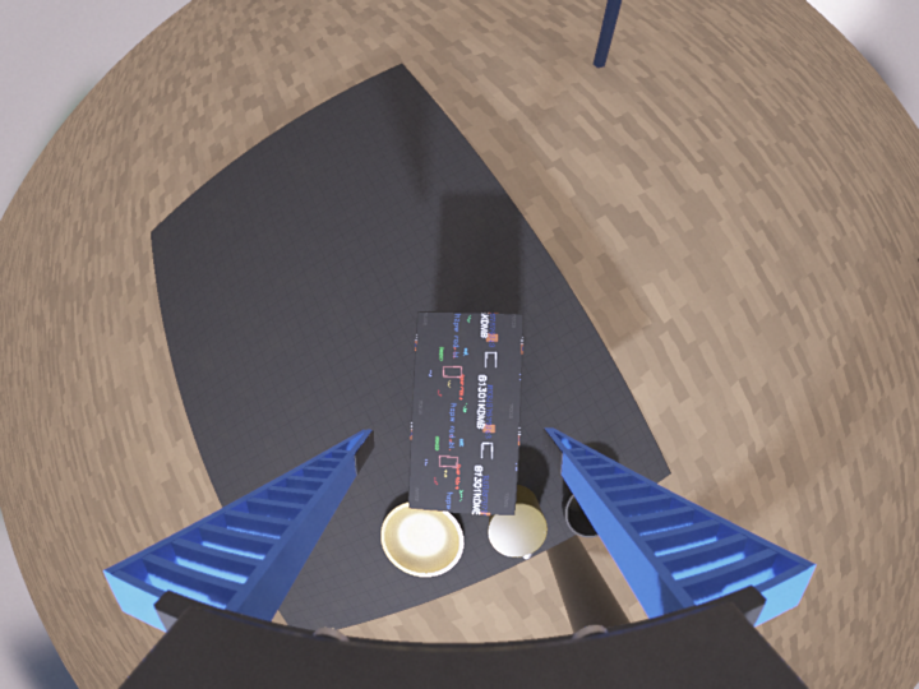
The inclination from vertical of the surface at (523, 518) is 90°.
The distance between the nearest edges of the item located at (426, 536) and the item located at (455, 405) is 42 millimetres.
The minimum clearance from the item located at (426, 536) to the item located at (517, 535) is 33 millimetres.
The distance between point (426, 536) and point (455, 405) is 234 millimetres.
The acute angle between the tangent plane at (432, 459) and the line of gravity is 90°.
